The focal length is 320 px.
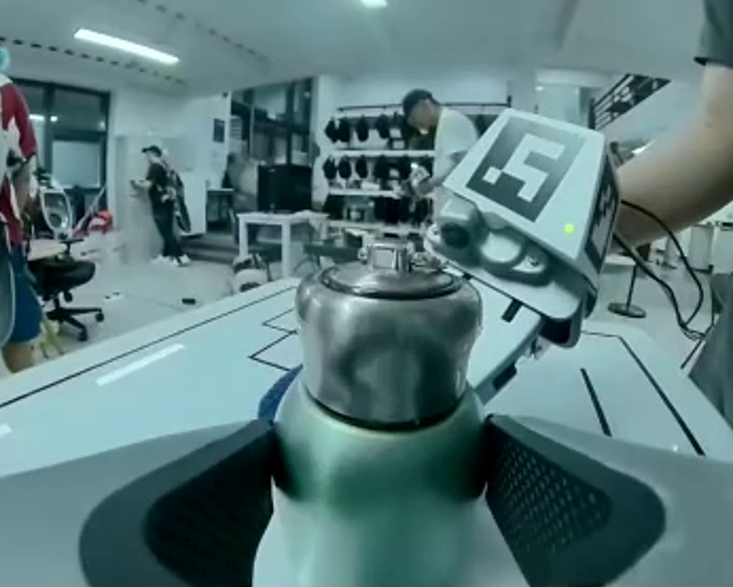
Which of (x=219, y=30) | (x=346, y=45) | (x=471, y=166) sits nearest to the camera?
(x=471, y=166)

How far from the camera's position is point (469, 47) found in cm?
305.1

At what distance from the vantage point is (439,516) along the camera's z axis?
76 mm

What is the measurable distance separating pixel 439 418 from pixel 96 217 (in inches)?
215.66

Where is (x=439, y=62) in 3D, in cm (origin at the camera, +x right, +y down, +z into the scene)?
(93.6, -300.2, 348.6)

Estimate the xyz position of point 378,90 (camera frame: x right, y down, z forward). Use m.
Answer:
(0.141, -2.850, 3.967)

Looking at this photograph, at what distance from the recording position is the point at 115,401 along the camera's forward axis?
22.8cm

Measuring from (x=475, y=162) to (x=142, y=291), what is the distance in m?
3.75

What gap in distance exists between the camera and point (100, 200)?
3.88 meters

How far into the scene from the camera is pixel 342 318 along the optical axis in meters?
0.07

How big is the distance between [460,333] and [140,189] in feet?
17.23

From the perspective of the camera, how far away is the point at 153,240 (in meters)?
4.22

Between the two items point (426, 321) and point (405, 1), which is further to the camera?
point (405, 1)

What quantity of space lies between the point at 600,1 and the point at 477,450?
11.852 ft

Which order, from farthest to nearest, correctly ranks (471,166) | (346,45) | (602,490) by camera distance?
(346,45)
(471,166)
(602,490)

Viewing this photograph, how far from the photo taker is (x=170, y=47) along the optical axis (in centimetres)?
294.9

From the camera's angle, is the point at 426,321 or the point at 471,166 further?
the point at 471,166

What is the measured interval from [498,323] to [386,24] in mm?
3837

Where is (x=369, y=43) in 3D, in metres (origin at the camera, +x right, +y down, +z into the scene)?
(0.008, -2.945, 3.132)

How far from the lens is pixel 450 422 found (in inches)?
2.98

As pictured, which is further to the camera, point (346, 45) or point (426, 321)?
point (346, 45)

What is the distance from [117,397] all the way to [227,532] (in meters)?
0.24

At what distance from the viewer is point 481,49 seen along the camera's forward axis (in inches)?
120.47
